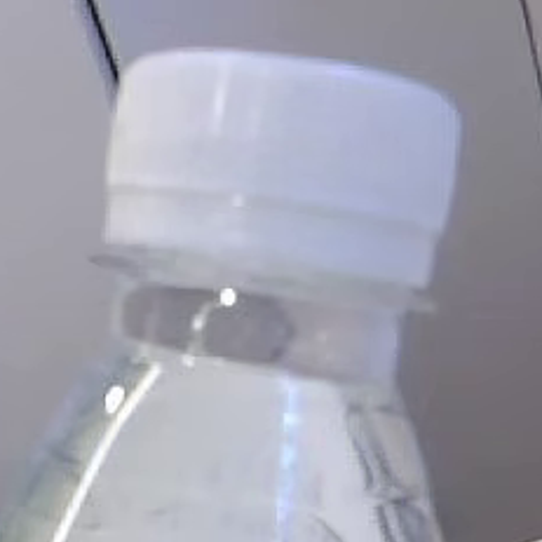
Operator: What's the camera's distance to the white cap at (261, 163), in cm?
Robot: Roughly 9.4 cm from the viewpoint.
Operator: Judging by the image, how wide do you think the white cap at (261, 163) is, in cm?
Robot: Somewhere near 1.7 cm.
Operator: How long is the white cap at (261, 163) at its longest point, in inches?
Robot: 1.2 in end to end.
